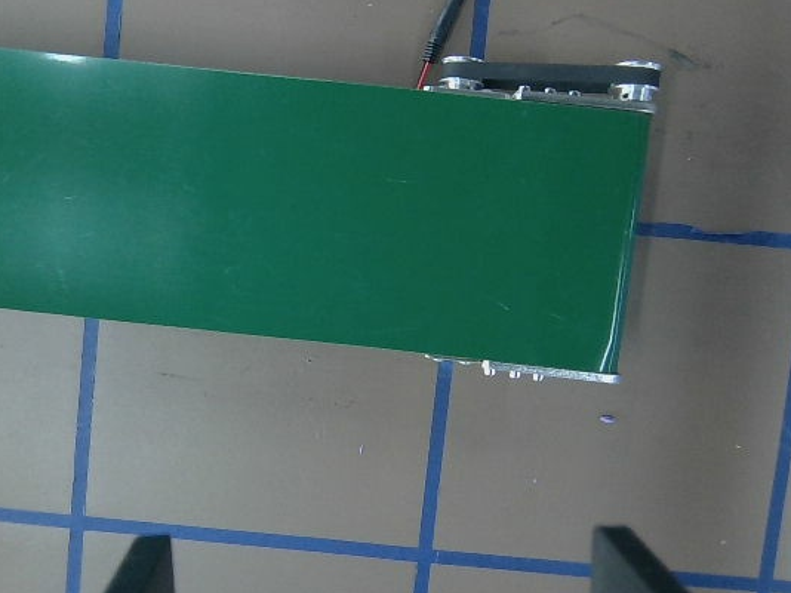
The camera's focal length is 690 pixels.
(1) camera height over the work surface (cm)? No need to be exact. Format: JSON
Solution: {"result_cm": 46}
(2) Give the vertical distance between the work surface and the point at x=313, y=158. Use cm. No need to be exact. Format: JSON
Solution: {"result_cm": 7}
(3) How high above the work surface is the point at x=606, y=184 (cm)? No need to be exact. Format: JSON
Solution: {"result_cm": 7}
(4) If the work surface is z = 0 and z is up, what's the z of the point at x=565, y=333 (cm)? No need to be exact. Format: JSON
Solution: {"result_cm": 7}
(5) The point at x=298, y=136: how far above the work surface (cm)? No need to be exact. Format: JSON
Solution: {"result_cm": 7}
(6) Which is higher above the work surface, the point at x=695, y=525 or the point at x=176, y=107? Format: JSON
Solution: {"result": "point at x=176, y=107"}
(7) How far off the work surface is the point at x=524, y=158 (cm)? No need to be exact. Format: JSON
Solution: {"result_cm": 7}
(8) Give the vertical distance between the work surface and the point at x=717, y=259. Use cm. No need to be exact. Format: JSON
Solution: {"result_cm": 0}
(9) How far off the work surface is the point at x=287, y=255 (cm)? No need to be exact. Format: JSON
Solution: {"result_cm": 7}
